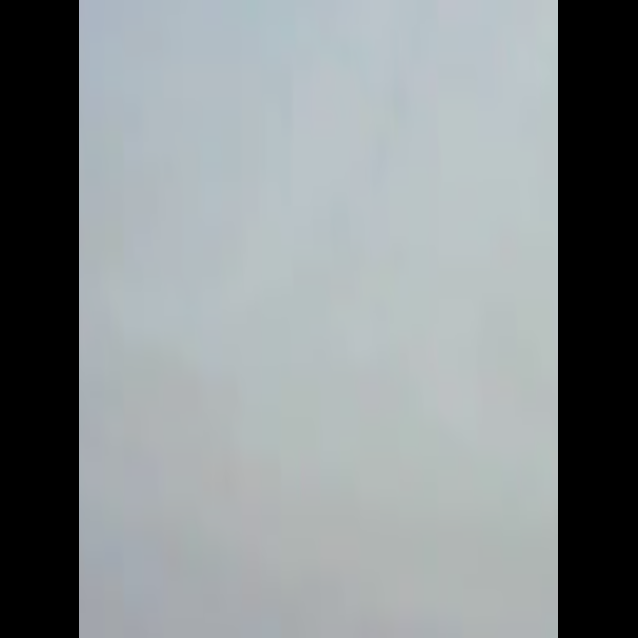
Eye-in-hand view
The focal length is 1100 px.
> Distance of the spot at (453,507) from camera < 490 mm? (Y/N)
Y
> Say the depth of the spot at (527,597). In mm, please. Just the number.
238
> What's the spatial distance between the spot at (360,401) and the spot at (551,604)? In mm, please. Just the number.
63
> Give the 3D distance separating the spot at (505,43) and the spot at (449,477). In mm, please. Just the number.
97
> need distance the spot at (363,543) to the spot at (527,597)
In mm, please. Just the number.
39
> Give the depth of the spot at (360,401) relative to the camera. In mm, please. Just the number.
253
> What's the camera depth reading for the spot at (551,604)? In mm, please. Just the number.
237
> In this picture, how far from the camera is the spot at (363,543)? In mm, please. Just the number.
249
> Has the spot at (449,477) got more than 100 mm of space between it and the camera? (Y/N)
Y
